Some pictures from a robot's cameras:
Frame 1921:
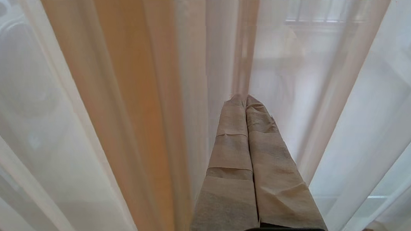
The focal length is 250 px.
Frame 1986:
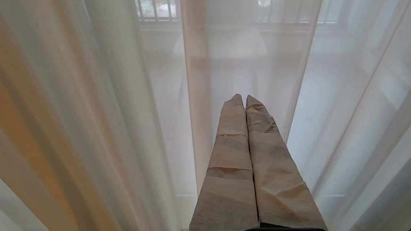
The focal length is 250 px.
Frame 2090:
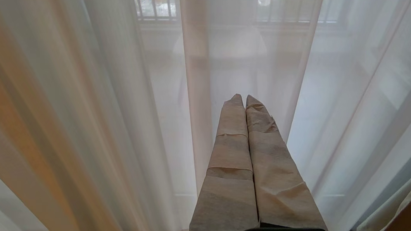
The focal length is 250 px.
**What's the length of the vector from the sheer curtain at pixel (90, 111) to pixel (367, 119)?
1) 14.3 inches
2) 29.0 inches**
2)

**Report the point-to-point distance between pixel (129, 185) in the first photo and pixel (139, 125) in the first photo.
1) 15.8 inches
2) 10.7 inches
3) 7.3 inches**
3)

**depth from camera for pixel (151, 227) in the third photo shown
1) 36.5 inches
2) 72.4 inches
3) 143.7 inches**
1)

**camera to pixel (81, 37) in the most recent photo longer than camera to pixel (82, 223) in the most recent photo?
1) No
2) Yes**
1)

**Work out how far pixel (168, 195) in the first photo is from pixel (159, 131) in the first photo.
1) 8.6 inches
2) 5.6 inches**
1)

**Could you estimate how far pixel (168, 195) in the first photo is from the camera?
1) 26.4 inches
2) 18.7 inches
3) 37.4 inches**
1)

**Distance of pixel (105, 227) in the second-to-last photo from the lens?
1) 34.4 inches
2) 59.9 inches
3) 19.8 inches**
1)

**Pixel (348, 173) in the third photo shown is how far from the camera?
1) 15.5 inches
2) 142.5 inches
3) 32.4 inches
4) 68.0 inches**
3)

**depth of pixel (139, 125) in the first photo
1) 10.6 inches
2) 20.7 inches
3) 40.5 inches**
2)

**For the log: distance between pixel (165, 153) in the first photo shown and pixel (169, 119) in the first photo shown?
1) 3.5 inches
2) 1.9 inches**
1)

